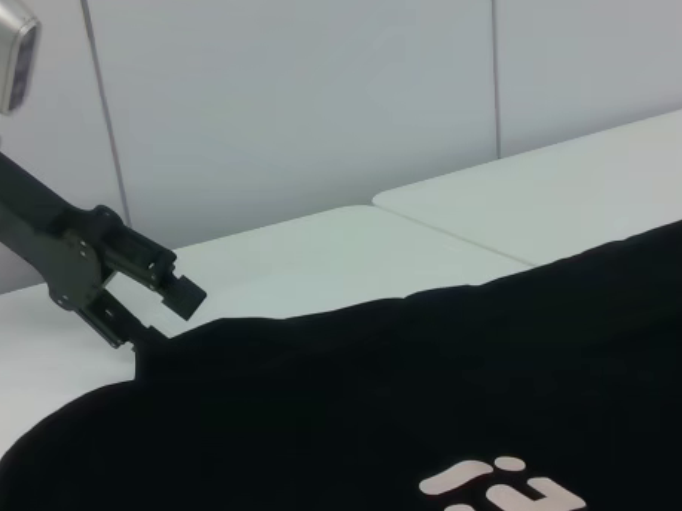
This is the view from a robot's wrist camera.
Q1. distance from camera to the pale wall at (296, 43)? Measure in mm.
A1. 833 millimeters

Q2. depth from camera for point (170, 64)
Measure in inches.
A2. 31.1 inches

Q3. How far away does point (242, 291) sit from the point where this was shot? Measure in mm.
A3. 664 millimeters

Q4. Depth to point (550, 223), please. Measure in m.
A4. 0.729 meters

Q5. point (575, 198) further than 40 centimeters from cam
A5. yes

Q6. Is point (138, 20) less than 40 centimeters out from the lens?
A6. no

